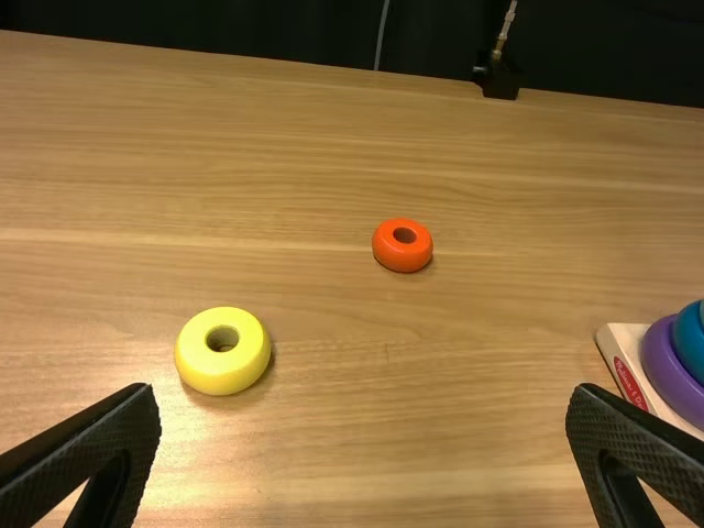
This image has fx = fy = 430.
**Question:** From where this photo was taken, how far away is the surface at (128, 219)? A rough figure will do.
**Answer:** That's 30 cm.

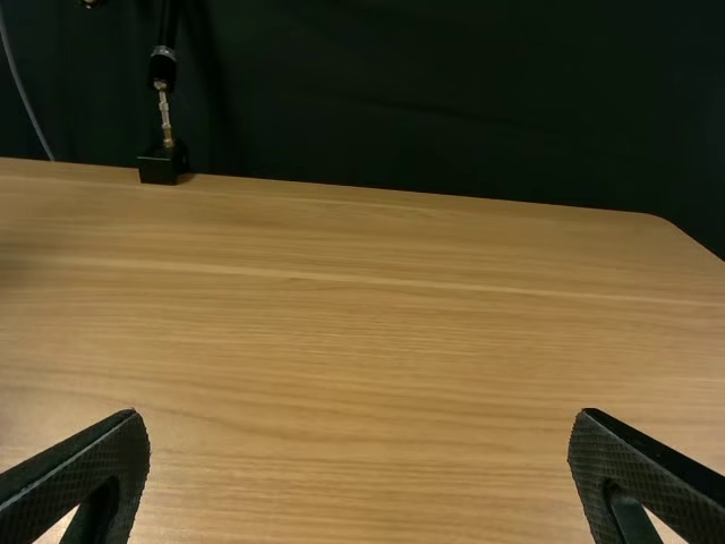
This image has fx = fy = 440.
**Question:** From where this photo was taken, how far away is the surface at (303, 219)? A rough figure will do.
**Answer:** That's 52 cm.

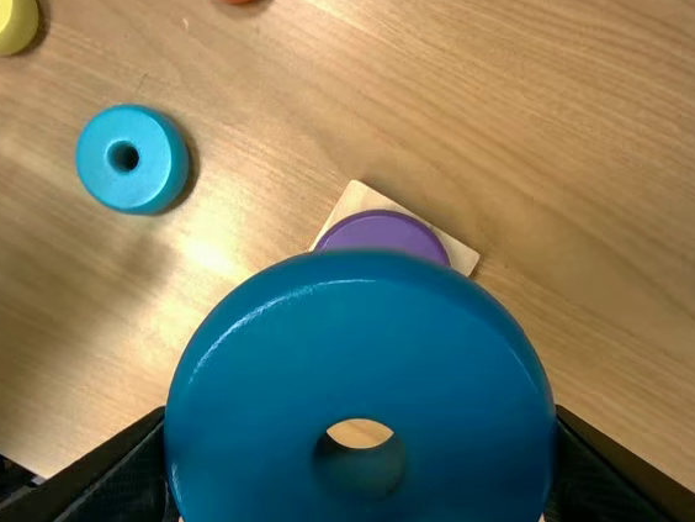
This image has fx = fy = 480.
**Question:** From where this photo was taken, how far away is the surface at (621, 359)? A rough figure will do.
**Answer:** That's 28 cm.

